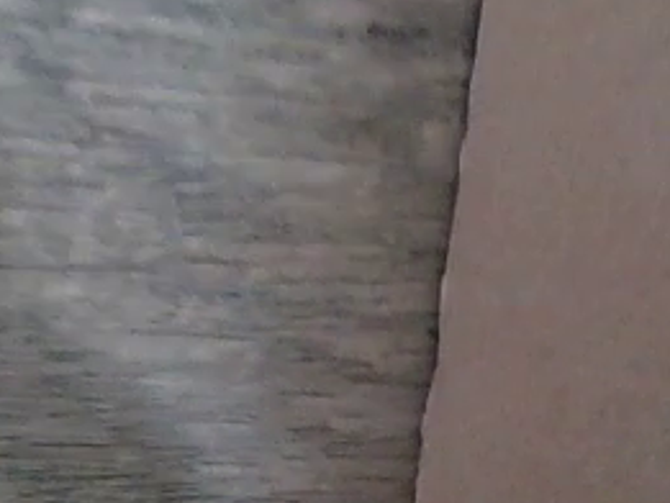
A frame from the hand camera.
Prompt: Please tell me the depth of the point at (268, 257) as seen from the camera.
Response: about 0.115 meters

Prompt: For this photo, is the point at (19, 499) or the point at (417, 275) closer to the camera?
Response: the point at (19, 499)

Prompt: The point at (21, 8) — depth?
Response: about 0.104 meters

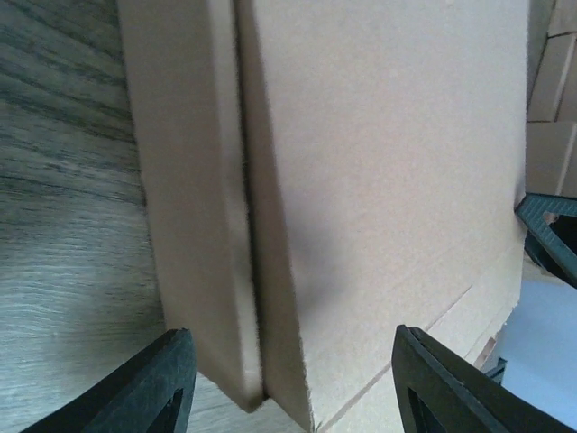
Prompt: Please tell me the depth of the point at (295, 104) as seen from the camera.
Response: about 0.094 meters

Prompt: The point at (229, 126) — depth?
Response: about 0.093 meters

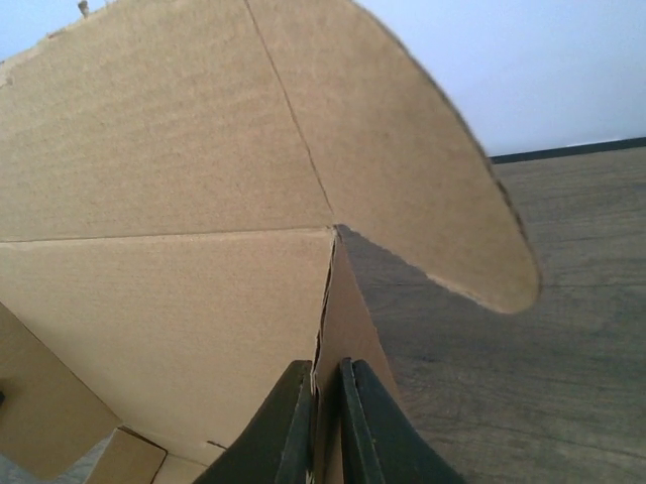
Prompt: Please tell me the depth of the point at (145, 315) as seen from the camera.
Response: about 0.165 meters

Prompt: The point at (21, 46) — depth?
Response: about 0.577 meters

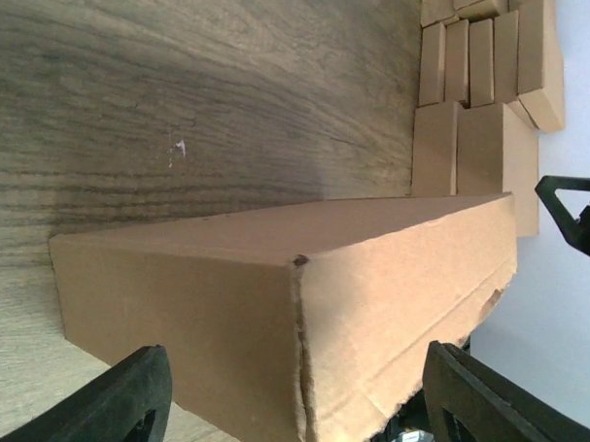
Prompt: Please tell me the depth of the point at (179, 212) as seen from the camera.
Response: about 0.276 meters

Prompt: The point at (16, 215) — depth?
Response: about 0.201 meters

